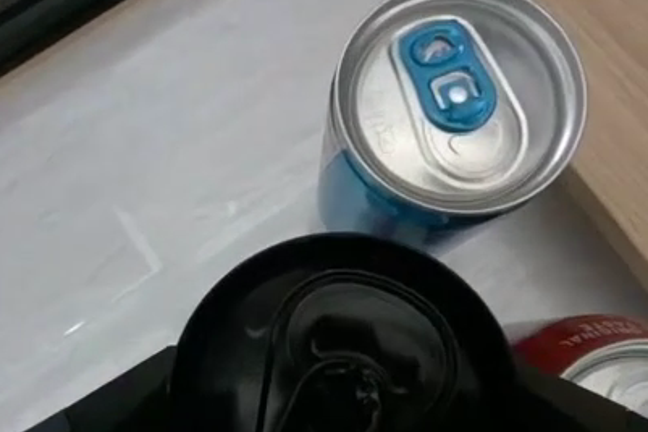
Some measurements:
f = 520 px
**Question:** TCP to the blue can @ 458,99, side/vertical/depth components? Use inches. Digits only. Count right and up and forward as positive.
**Answer:** 1.1, 2.1, 0.6

**Question:** Give the distance from the end effector fingertips to the black-topped can @ 340,403. Use inches. Digits only.
**Answer:** 1.0

